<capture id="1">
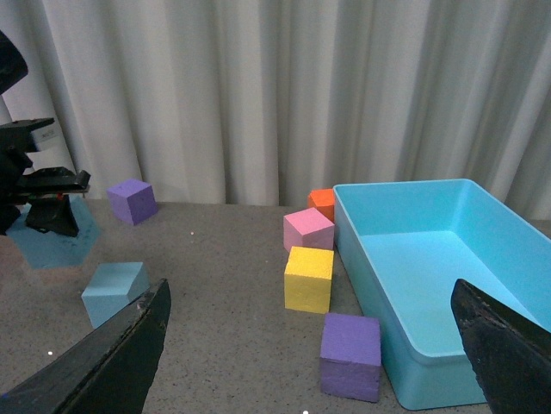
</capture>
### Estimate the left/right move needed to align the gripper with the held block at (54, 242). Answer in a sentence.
Centering the tool tip on the held block at (54, 242) calls for a sideways translation of 9.7in to the left.

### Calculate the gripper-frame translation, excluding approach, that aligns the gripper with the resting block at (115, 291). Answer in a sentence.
Before approaching the resting block at (115, 291), the arm must first move 7.8in to the left and 8.5in down.

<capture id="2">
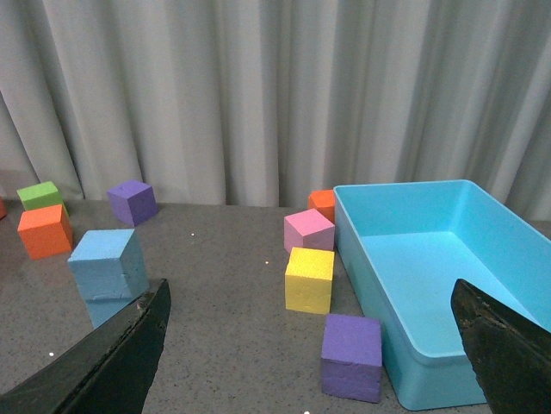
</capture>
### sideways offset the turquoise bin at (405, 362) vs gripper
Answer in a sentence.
The lateral shift required before the jaws line up with the turquoise bin at (405, 362) is 4.4in to the right.

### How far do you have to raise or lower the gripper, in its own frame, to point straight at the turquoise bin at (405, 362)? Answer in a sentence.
The gripper-frame vertical offset from the gripper line to the turquoise bin at (405, 362) comes out to 8.3in down.

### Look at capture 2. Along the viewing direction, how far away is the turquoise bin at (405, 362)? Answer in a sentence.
From the lens, the turquoise bin at (405, 362) is about 12.5in away.

